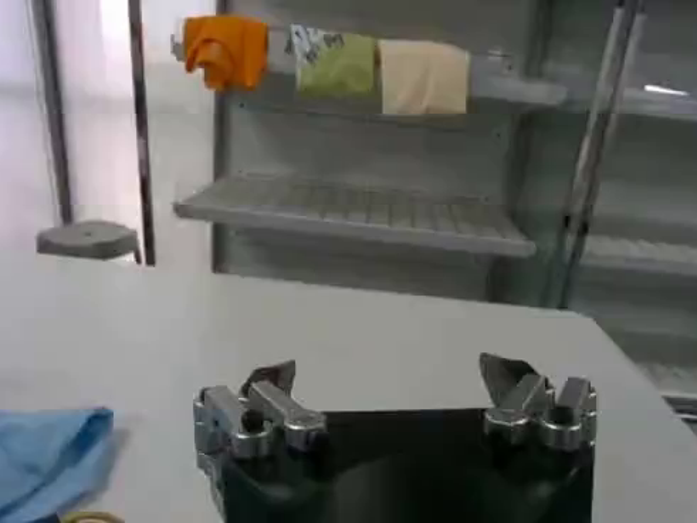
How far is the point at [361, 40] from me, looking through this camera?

103.8 cm

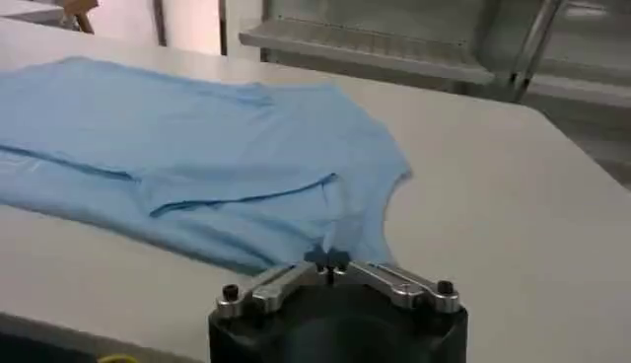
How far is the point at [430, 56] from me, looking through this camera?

118.8 cm

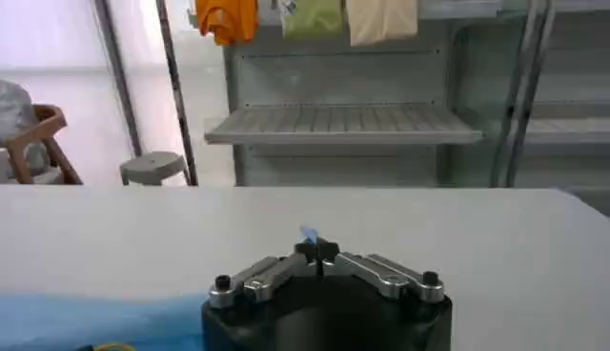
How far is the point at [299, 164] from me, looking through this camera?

144.4 cm

